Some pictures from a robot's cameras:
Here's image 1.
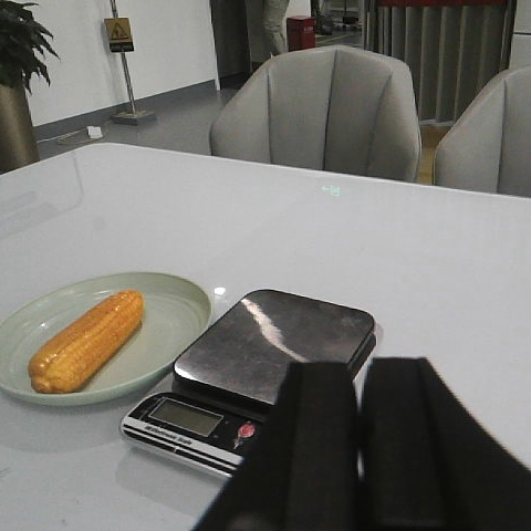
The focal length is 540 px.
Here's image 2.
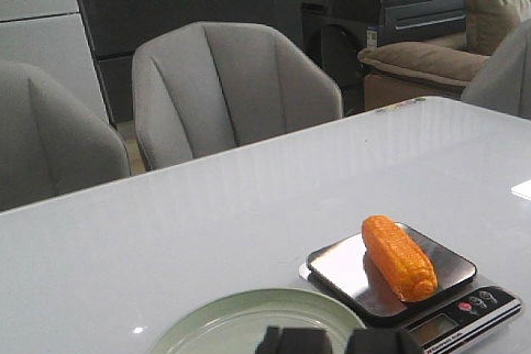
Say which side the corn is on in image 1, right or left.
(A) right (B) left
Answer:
(B)
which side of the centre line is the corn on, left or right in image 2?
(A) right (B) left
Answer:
(A)
